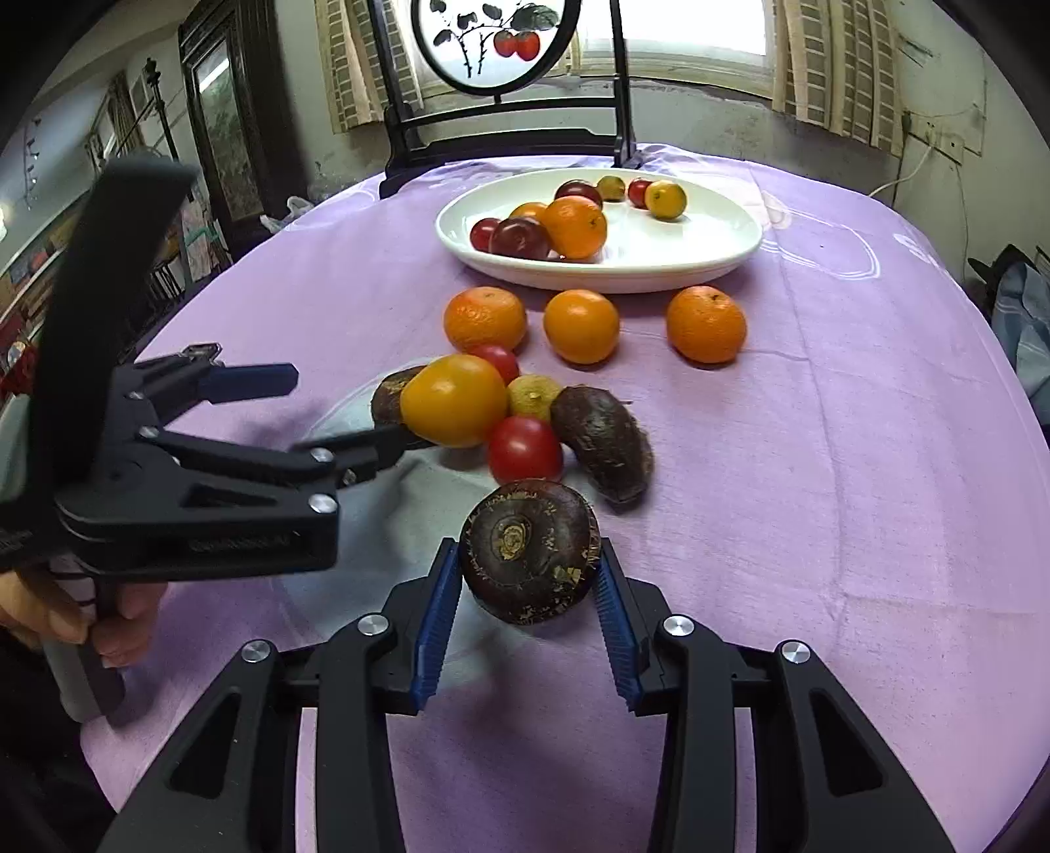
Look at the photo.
- Teleop here, how wide is the dark wrinkled fruit at [530, 543] so I can set the jaws in cm? Roughly is fine. Use a full sentence.
- A gripper closing on the dark wrinkled fruit at [530, 543] needs an opening of about 4 cm.
- Give the depth of the dark wrinkled fruit at [530, 543] relative to the camera. I need it in cm. Roughly is fine. Use a full sentence.
- The dark wrinkled fruit at [530, 543] has a depth from the camera of 10 cm.
- farther from camera: the red tomato at [523, 445] or the white plate at [647, 252]? Use a full sentence.
- In this photo, of the red tomato at [523, 445] and the white plate at [647, 252], the more distant one is the white plate.
